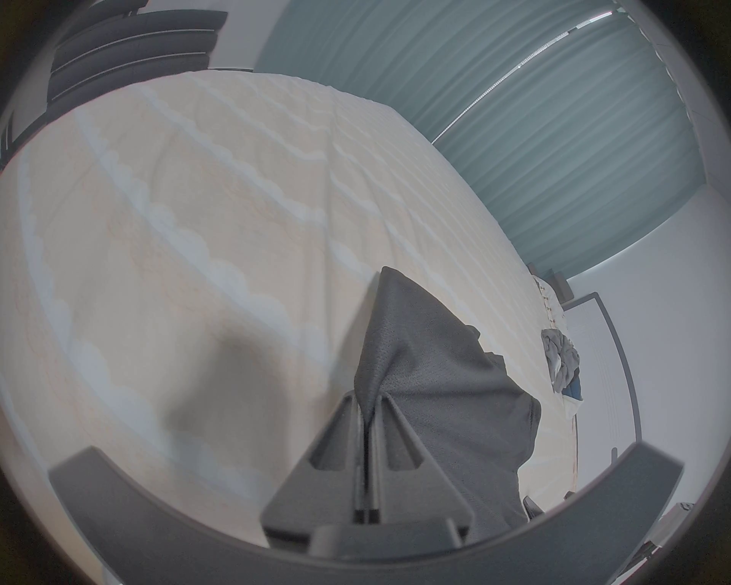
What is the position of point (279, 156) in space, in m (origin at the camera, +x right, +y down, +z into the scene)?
(-0.077, -0.123, 0.146)

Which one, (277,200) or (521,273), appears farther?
(521,273)

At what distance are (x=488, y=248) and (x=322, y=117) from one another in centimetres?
49.5

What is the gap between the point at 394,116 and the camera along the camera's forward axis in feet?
2.28

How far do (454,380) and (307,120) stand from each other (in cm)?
34.6

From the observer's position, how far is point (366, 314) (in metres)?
0.13

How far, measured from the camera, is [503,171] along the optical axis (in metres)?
1.05

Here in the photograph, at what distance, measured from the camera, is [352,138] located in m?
0.27

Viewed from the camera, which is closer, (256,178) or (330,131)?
(256,178)

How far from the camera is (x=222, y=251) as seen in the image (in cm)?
9.0

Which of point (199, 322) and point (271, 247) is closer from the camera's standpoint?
point (199, 322)

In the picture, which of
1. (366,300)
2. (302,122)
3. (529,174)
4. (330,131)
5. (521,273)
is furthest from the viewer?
(529,174)

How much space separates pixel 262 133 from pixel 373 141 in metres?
0.24

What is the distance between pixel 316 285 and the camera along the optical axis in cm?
11.9

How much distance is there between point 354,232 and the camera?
6.38 inches

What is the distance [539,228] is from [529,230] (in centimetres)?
8.6

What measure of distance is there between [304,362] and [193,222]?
9.9 cm

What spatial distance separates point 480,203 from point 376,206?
3.215ft

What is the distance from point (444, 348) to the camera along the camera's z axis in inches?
5.80

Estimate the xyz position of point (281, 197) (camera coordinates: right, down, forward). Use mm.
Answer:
(-61, -70, 129)

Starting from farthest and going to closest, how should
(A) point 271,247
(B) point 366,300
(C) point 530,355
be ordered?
(C) point 530,355, (B) point 366,300, (A) point 271,247

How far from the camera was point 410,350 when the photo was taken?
0.13 m

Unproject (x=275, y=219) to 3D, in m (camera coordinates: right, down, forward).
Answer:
(-0.059, -0.049, 0.119)
